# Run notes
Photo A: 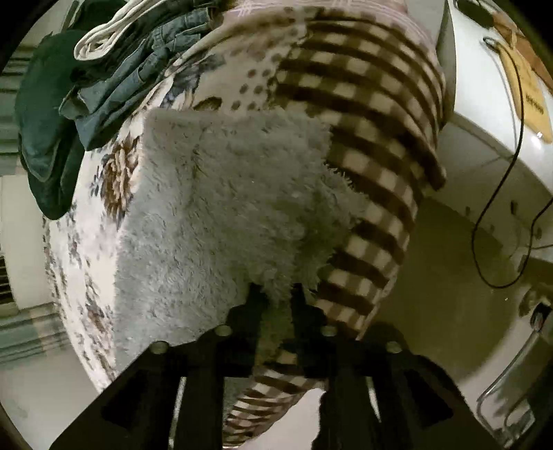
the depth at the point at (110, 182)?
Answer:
31.9 cm.
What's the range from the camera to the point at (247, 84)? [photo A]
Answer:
18.3 cm.
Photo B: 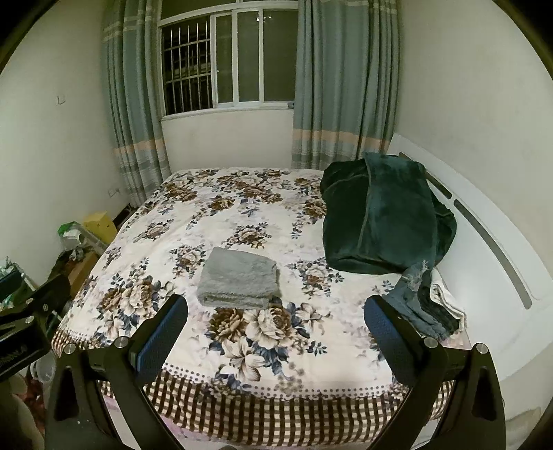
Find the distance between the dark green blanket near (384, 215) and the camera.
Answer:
81.5 cm.
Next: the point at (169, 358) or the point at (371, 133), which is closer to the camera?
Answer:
The point at (169, 358).
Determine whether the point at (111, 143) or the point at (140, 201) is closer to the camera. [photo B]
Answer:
The point at (111, 143).
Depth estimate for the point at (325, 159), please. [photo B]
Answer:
172.6 cm.
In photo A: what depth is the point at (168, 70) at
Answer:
23.1 cm.
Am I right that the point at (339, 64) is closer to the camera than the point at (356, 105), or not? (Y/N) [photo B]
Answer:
Y.
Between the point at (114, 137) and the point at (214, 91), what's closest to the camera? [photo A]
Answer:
The point at (214, 91).
